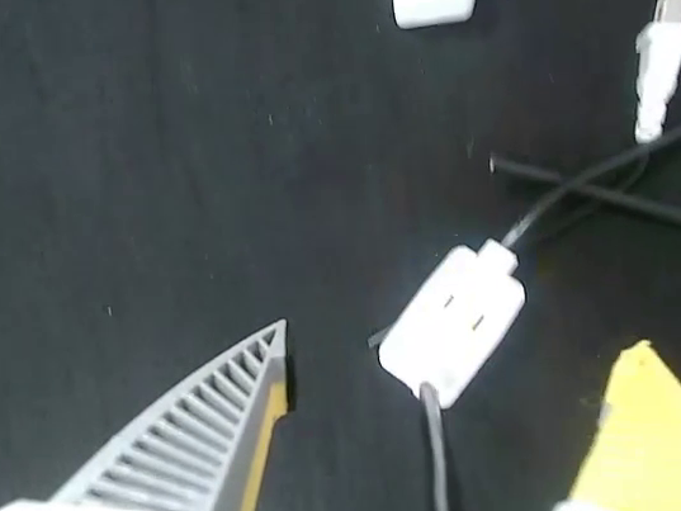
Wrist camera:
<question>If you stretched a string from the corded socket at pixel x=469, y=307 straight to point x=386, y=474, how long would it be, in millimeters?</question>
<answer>Approx. 71 mm</answer>
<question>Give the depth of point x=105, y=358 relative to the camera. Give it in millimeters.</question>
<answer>Approx. 228 mm</answer>
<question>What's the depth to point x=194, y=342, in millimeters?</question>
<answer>Approx. 224 mm</answer>
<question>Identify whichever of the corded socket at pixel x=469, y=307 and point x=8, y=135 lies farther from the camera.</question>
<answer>Point x=8, y=135</answer>
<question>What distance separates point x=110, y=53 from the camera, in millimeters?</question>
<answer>Approx. 236 mm</answer>
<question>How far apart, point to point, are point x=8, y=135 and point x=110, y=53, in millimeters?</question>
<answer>Approx. 55 mm</answer>
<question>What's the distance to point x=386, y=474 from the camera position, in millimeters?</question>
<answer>Approx. 215 mm</answer>
